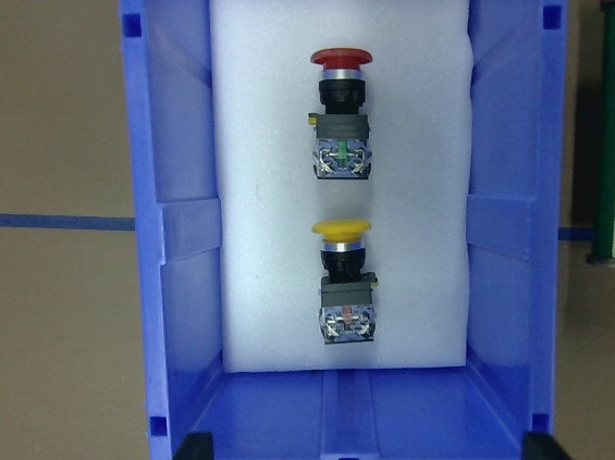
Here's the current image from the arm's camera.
As seen in the photo, from the gripper the red-capped button at x=333, y=58 is off to the left.
As seen in the photo, from the gripper the yellow-capped button at x=337, y=231 is off to the left.
Considering only the image's vertical axis, the way the red-capped button at x=333, y=58 lies from the yellow-capped button at x=337, y=231 is up.
